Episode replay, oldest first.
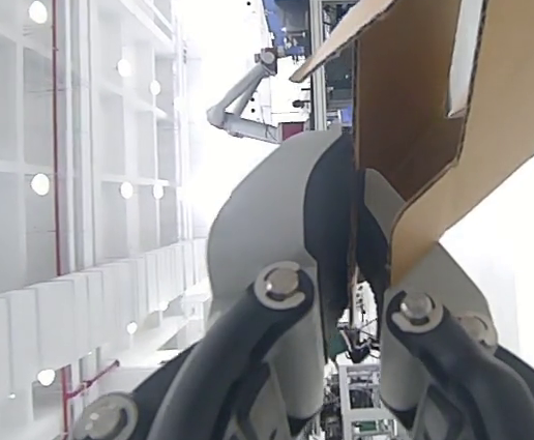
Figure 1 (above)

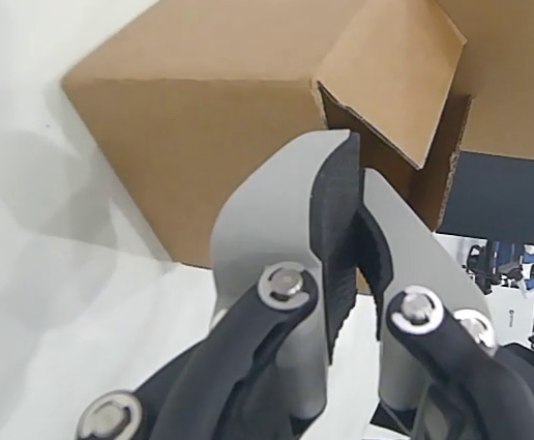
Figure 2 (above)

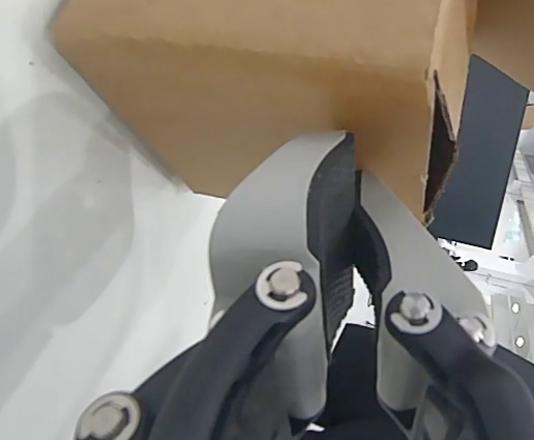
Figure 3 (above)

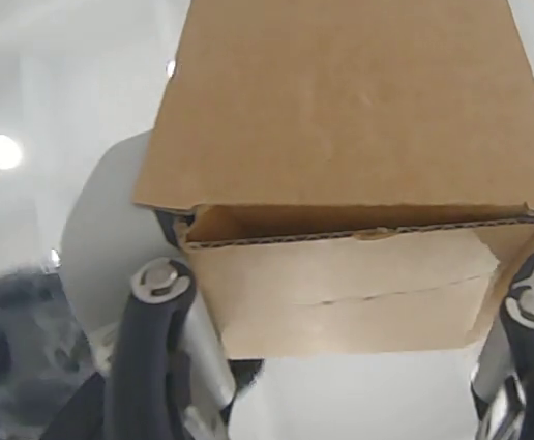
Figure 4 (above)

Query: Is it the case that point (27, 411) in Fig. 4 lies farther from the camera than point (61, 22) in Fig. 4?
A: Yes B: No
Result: B
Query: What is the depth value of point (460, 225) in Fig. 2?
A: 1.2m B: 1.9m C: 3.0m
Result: A
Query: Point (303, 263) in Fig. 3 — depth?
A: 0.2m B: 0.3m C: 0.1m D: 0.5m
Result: C
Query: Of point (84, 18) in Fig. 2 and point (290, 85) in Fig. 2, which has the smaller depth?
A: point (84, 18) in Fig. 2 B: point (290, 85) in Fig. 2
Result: B
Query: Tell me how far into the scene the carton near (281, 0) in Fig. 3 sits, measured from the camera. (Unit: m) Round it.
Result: 0.1m
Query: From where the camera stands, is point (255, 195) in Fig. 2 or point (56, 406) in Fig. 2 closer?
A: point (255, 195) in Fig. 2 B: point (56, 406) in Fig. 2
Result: A
